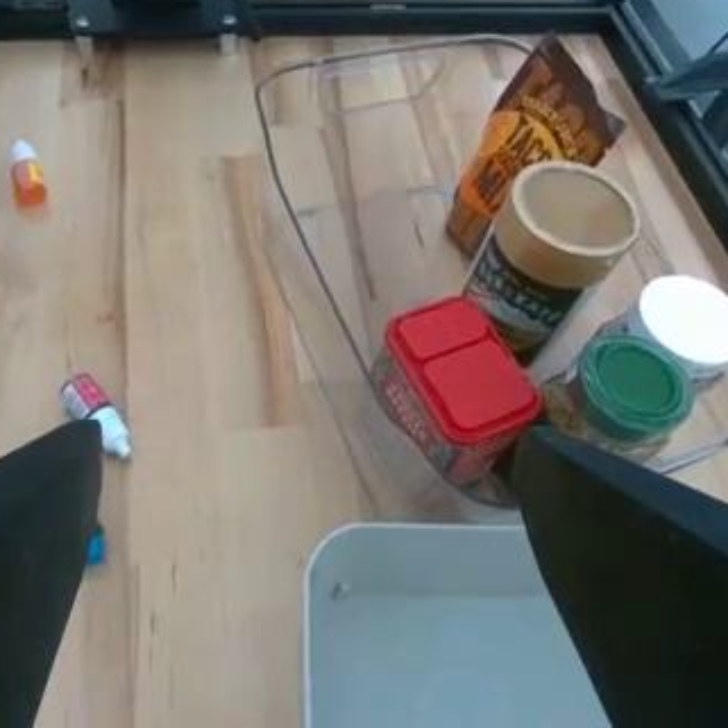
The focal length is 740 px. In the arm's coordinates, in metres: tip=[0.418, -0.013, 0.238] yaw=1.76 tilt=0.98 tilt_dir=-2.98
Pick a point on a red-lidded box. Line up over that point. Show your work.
Red-lidded box: at (461, 377)
Where the gripper would land: (251, 708)
Offset right in the picture ≈ 0.084 m
Offset up in the picture ≈ 0.114 m
Picture right, in the arm's axes = (cos(yaw), sin(yaw)) = (cos(1.76), sin(1.76)) = (-0.188, 0.982)
Picture up, in the arm's axes = (-sin(yaw), cos(yaw)) = (-0.982, -0.188)
Move = offset right * picture right + offset up * picture up = 0.084 * (-0.188, 0.982) + 0.114 * (-0.982, -0.188) = (-0.128, 0.061) m
Target = tip + move = (0.418, -0.013) + (-0.128, 0.061) = (0.290, 0.048) m
Distance to move = sqrt((-0.128)^2 + 0.061^2) = 0.142 m
Lined up already (within 0.02 m)? 0.142 >= 0.02, so no
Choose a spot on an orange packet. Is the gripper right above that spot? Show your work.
Orange packet: at (534, 128)
Where the gripper would land: (251, 708)
Offset right in the picture ≈ 0.146 m
Offset up in the picture ≈ 0.268 m
Picture right, in the arm's axes = (cos(yaw), sin(yaw)) = (cos(1.76), sin(1.76)) = (-0.188, 0.982)
Picture up, in the arm's axes = (-sin(yaw), cos(yaw)) = (-0.982, -0.188)
Move = offset right * picture right + offset up * picture up = 0.146 * (-0.188, 0.982) + 0.268 * (-0.982, -0.188) = (-0.291, 0.093) m
Target = tip + move = (0.418, -0.013) + (-0.291, 0.093) = (0.127, 0.080) m
Distance to move = sqrt((-0.291)^2 + 0.093^2) = 0.305 m
Lined up (within 0.02 m)? 0.305 >= 0.02, so no
